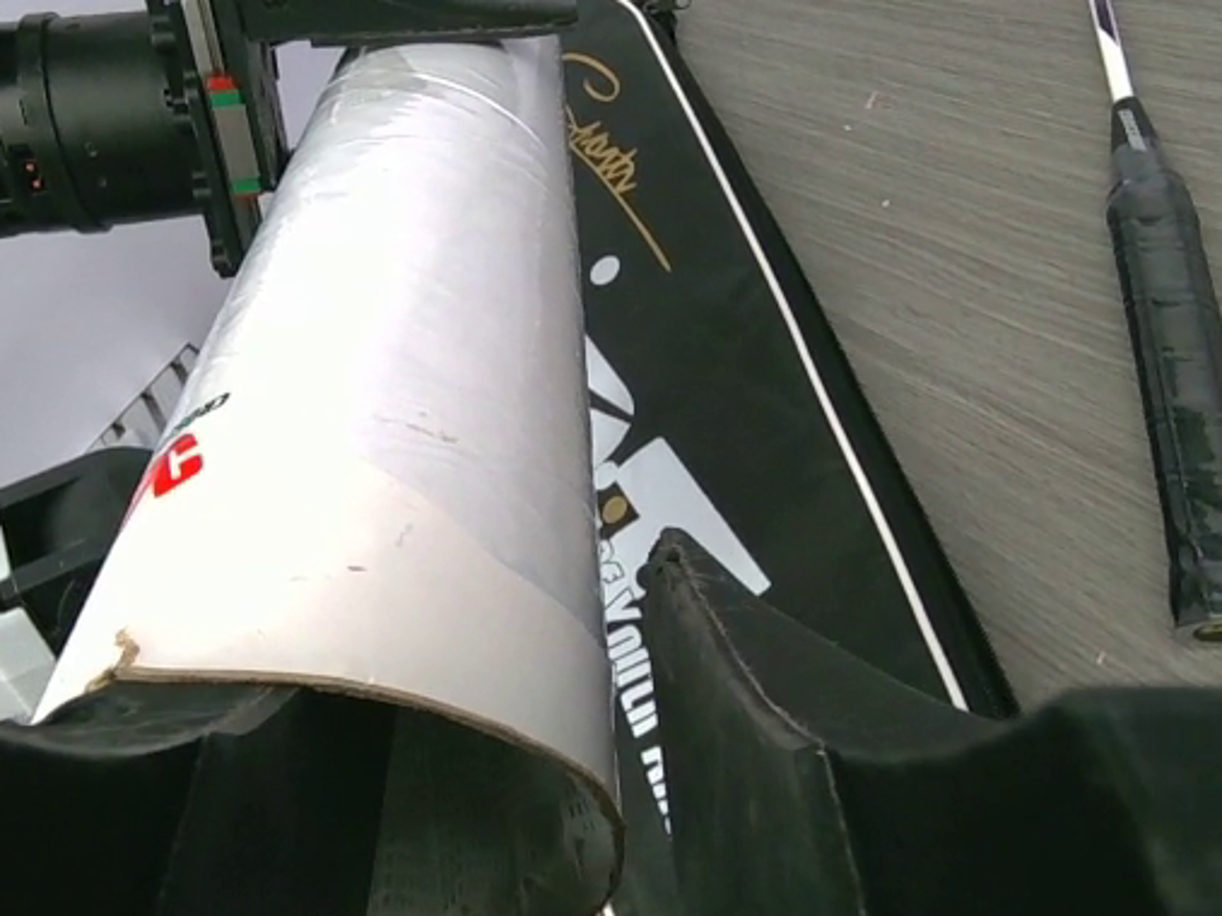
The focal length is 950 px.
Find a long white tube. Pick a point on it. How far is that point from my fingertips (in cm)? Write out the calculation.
Where the fingertips would meet: at (523, 549), depth ≈ 14.9 cm
Long white tube: at (362, 519), depth ≈ 10.2 cm
Forward = object depth - fingertip depth = 10.2 - 14.9 = -4.7 cm
Right of the fingertips ≈ -1.6 cm
Down from the fingertips ≈ -0.9 cm
Straight-line distance = √(forward² + right² + down²) = √((-4.7)² + (-1.6)² + (-0.9)²) = 5.0 cm
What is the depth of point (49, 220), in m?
0.256
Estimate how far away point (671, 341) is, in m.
0.403
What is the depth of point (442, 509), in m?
0.107
